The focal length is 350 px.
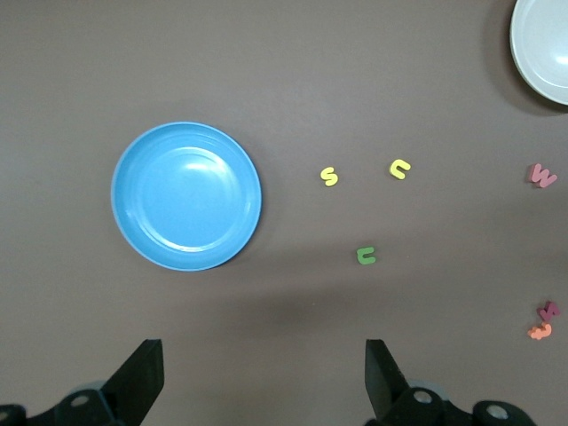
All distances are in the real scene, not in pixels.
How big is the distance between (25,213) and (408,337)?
576 millimetres

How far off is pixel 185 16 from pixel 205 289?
372mm

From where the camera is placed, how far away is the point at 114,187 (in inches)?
17.67

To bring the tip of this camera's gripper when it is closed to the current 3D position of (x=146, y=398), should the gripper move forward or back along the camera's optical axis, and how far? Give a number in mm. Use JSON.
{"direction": "back", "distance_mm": 31}

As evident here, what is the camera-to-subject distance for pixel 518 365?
0.51 meters

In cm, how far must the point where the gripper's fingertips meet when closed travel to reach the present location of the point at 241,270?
33.0

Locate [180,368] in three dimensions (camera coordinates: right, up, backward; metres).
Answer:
(-0.157, -0.225, -0.506)

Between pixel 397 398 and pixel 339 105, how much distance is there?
41.2 cm

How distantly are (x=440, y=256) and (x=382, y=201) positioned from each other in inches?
4.59

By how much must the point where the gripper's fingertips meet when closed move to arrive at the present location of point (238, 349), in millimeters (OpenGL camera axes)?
(-61, -132, -338)

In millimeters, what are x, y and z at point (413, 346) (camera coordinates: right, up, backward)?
(185, -191, -502)

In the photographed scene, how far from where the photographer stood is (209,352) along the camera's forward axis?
1.650 ft

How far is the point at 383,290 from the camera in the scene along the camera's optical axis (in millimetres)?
493

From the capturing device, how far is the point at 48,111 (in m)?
0.46

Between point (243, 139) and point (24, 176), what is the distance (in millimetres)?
310

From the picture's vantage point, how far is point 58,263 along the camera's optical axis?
1.601 ft

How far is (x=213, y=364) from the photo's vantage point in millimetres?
505

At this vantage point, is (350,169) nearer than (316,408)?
Yes

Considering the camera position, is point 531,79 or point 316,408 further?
point 316,408

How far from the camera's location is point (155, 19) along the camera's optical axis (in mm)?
451

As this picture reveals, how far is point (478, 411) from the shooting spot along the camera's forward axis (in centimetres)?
9.7

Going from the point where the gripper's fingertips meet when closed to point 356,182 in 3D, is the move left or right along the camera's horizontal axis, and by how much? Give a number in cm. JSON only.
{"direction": "right", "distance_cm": 10.6}

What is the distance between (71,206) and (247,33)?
340 mm

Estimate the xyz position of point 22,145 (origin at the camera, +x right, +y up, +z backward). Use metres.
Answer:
(-0.364, 0.099, -0.469)
